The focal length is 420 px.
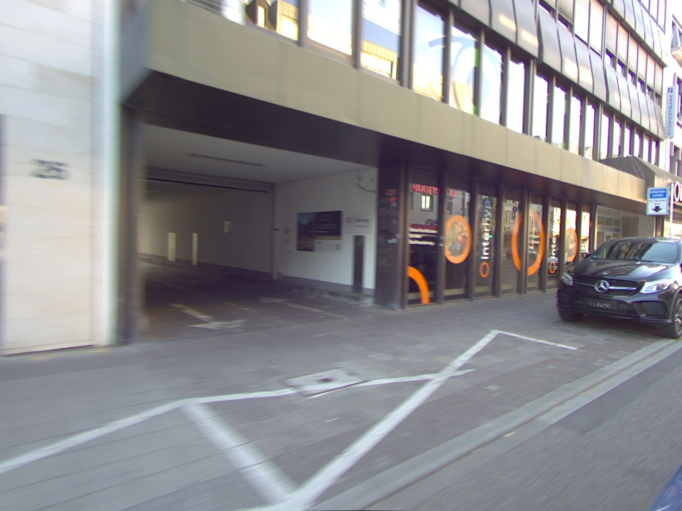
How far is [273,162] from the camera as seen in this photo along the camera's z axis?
9475 millimetres

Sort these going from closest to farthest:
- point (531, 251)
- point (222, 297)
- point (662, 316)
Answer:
point (662, 316) → point (222, 297) → point (531, 251)

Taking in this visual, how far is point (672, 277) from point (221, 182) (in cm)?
1011

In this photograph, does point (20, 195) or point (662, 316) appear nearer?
point (20, 195)

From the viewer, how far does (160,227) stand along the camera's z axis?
71.7 feet

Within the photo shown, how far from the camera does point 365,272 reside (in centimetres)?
950

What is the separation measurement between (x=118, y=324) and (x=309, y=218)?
6383 mm

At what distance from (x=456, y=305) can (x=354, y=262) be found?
2.50m

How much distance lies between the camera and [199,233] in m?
17.6

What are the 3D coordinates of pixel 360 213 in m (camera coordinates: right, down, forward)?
(0.45, -0.92, 9.71)

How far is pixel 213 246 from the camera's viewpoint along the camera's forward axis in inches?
648

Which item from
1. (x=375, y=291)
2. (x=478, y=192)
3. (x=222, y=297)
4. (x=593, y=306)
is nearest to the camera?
(x=593, y=306)

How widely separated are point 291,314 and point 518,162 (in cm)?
552

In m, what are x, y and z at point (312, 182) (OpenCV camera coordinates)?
(-0.74, -1.88, 11.23)

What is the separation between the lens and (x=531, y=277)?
13245 millimetres

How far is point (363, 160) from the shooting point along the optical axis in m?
9.57

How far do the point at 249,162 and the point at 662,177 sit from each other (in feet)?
45.2

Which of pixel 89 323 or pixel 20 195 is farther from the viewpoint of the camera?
pixel 89 323

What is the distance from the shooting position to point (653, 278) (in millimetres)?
6886

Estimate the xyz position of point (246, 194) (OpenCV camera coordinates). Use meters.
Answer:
(-3.16, -1.97, 14.26)

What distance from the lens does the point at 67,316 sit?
5.21m

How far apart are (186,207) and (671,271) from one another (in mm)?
17331

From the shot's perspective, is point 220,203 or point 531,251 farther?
point 220,203
